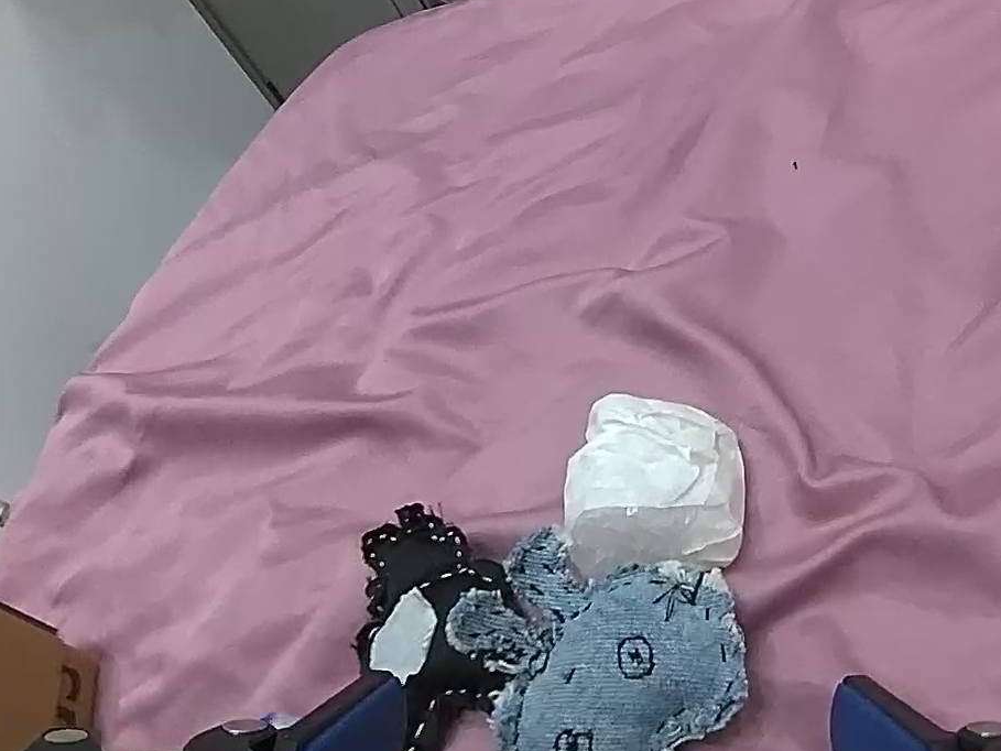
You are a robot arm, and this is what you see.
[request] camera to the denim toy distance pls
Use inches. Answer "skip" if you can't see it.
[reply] 6.8
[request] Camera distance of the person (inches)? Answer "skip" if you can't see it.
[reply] skip
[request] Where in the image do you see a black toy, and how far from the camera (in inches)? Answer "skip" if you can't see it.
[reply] (431, 610), 8.2 in
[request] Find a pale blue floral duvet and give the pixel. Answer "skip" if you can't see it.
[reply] skip
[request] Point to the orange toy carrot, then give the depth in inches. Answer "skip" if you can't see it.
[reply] skip
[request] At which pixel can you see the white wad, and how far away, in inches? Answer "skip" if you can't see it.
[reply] (662, 483), 7.6 in
